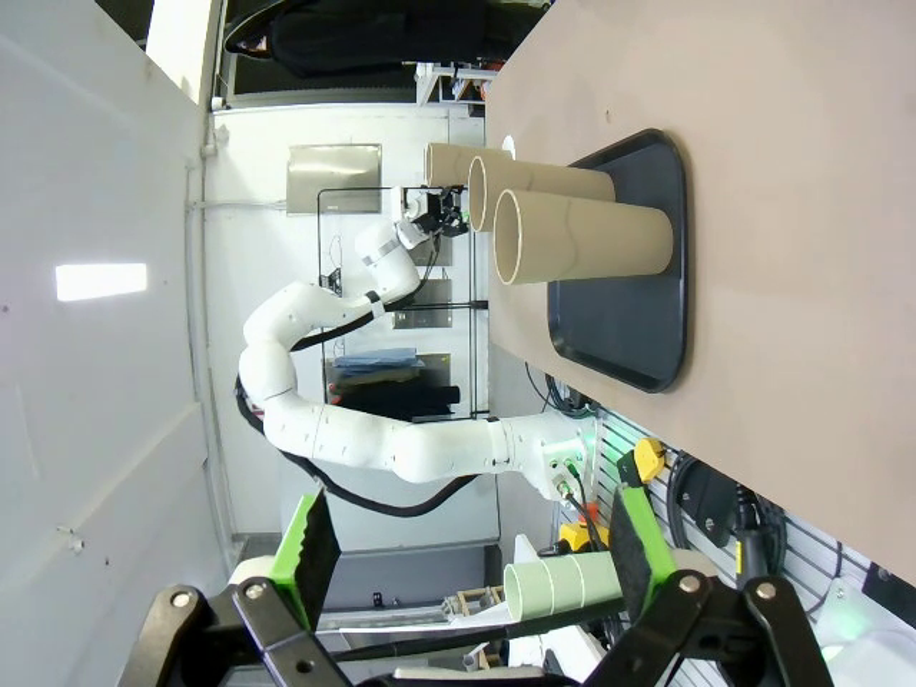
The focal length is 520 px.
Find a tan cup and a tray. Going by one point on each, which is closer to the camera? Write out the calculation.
Tan cup: pixel (551, 236), depth ~ 42.4 cm
Tray: pixel (627, 337), depth ~ 55.9 cm
Compare the depths: 42.4 < 55.9
Answer: tan cup
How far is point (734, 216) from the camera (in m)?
0.371
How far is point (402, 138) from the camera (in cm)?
410.5
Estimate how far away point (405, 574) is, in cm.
477.6
